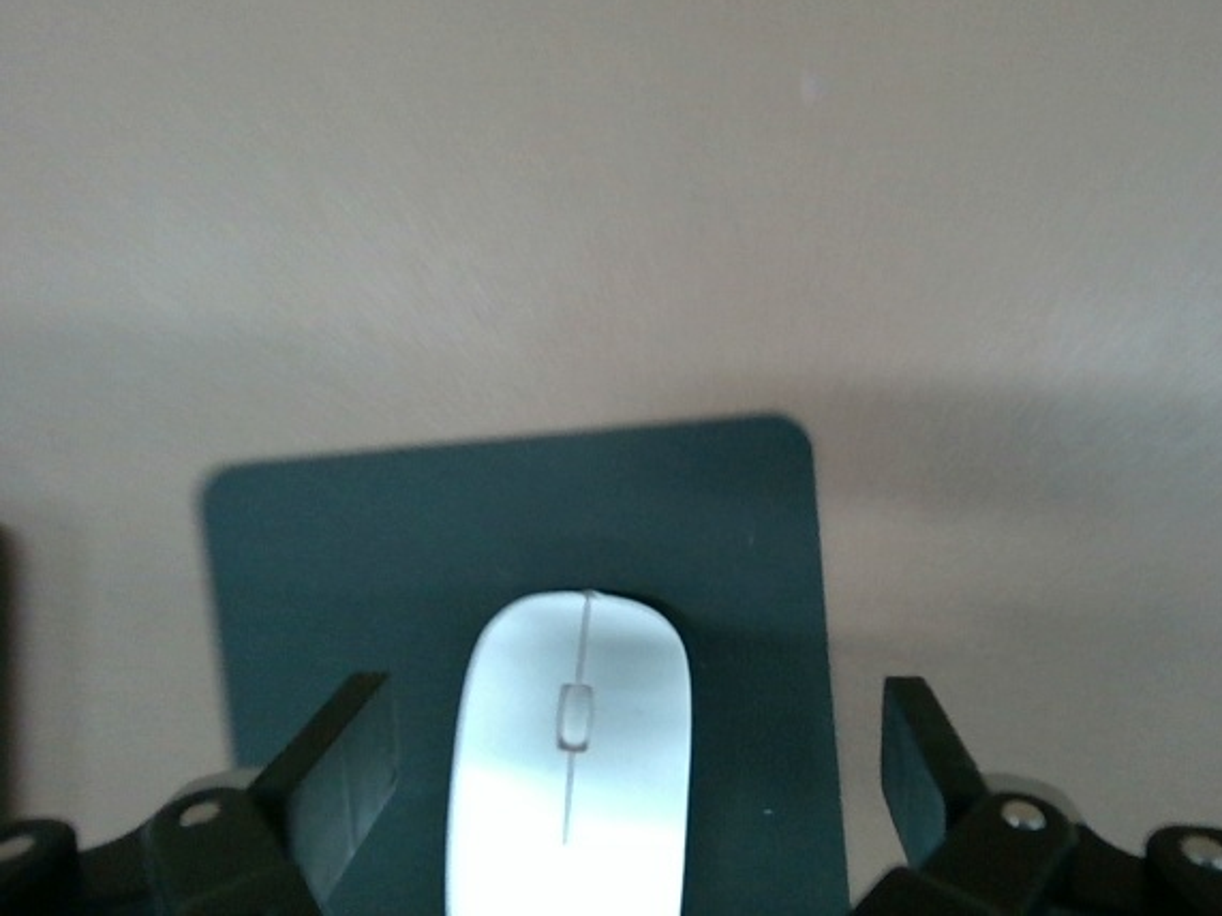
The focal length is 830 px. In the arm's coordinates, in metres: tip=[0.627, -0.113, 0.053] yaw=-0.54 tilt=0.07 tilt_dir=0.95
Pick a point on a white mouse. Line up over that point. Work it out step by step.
White mouse: at (568, 745)
Where the gripper would land: (647, 675)
Gap right in the picture ≈ -0.019 m
Gap up in the picture ≈ -0.016 m
Picture right, in the arm's axes = (cos(yaw), sin(yaw)) = (cos(-0.54), sin(-0.54)) = (0.858, -0.514)
Picture up, in the arm's axes = (-sin(yaw), cos(yaw)) = (0.514, 0.858)
Move = gap right × picture right + gap up × picture up = -0.019 × (0.858, -0.514) + (-0.016) × (0.514, 0.858) = (-0.025, -0.004) m
New position = tip + move = (0.627, -0.113) + (-0.025, -0.004) = (0.602, -0.117) m
Distance to move = √((-0.025)² + (-0.004)²) = 0.025 m
Already lined up (within 0.02 m)? 0.025 ≥ 0.02, so no
